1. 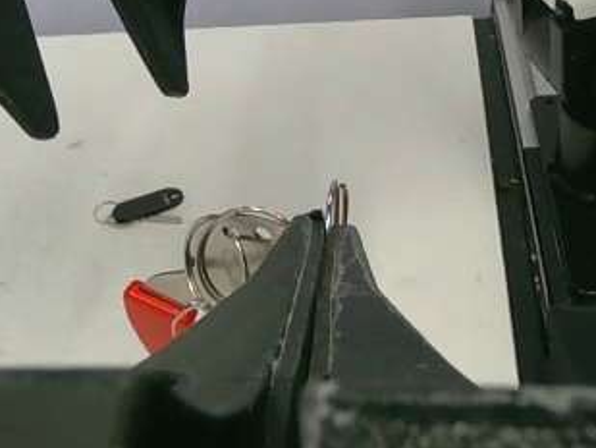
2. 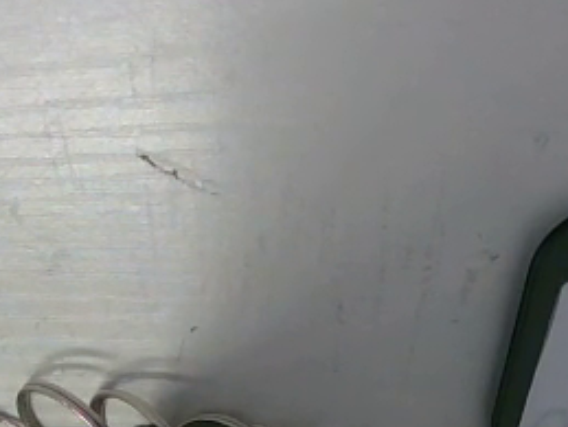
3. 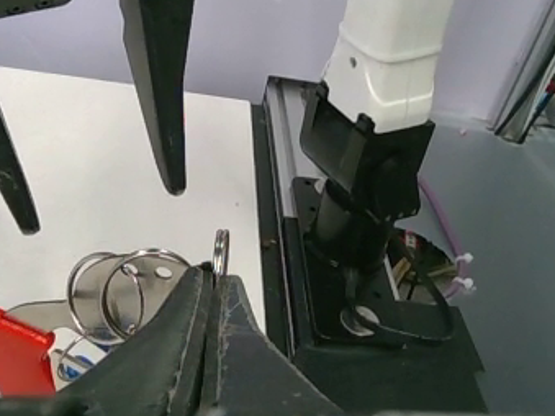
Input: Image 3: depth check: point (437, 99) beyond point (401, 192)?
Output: Yes.
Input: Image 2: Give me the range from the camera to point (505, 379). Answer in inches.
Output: It's about 5.1 inches away.
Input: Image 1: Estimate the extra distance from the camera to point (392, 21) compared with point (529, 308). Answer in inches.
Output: 10.1 inches more distance.
